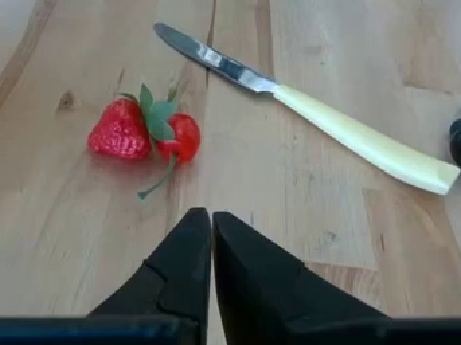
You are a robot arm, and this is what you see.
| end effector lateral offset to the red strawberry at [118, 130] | 1.5 in left |
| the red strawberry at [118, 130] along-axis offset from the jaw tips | 4.5 in |
